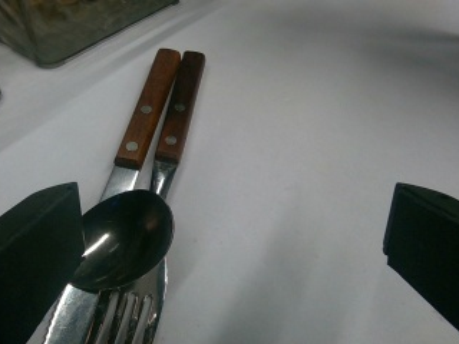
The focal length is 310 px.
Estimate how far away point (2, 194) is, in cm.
14.2
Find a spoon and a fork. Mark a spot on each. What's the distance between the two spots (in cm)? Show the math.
Spoon: pixel (128, 224), depth ≈ 12.0 cm
Fork: pixel (128, 316), depth ≈ 11.2 cm
Gap in the image plane ≈ 3.2 cm
Depth gap = 12.0 − 11.2 = 0.8 cm
Straight-line distance = √(gap in the image plane² + depth gap²) = √(3.2² + 0.8²) = 3.3 cm
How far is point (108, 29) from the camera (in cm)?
22.2
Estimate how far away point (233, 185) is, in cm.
16.3
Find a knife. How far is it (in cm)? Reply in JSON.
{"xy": [76, 303], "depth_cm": 11.3}
